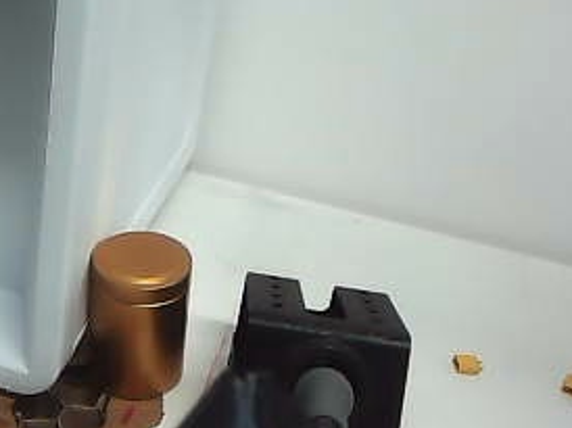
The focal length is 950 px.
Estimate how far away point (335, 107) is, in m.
0.611
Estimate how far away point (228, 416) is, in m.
0.091
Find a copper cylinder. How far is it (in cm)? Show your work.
Location: (138, 268)
Opposite edges: (132, 399), (142, 233)
Size in the image = sqrt((142 - 132)^2 + (399 - 233)^2) = 166 px
Real size ≈ 7.7 cm
Distance from the camera = focal length * real size / size in the image = 950 * 7.7 / 166 = 44.1 cm
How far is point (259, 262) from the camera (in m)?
0.561
